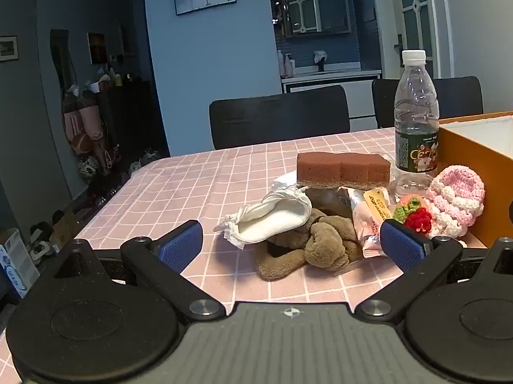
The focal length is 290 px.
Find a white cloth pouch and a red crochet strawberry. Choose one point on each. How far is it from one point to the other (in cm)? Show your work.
White cloth pouch: pixel (270, 221), depth ≈ 31.6 cm
Red crochet strawberry: pixel (419, 217), depth ≈ 29.9 cm
Gap across the image ≈ 16.5 cm
Depth gap = 31.6 - 29.9 = 1.7 cm
Distance = √(gap across the image² + depth gap²) = √(16.5² + 1.7²) = 16.6 cm
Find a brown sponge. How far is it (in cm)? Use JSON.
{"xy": [343, 169], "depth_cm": 35.0}
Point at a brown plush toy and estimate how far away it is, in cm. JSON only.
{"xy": [317, 250], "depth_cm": 28.7}
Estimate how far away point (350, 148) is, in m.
0.682
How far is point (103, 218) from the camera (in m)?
0.468
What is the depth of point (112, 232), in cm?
42.1
